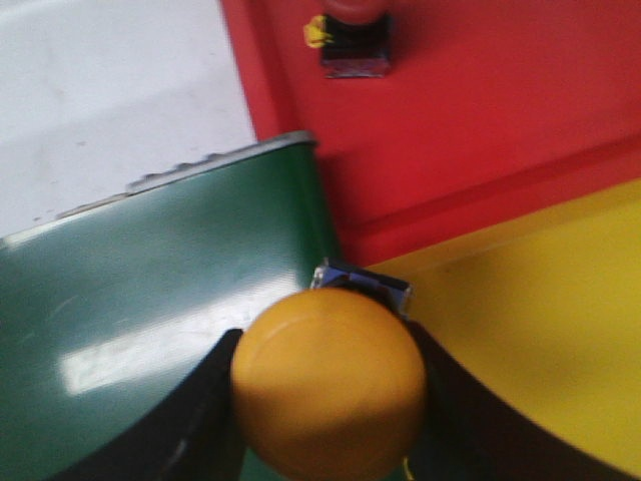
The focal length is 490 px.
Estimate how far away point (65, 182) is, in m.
0.288
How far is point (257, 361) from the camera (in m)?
0.088
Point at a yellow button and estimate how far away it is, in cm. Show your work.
Pixel: (328, 371)
Opposite edges: (232, 384), (425, 384)
Apparent span = 425 − 232 = 193 px
Actual span ≈ 3.4 cm
Depth = focal length × actual span / apparent span = 490 × 3.4 / 193 = 8.6 cm
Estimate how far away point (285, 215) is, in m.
0.206
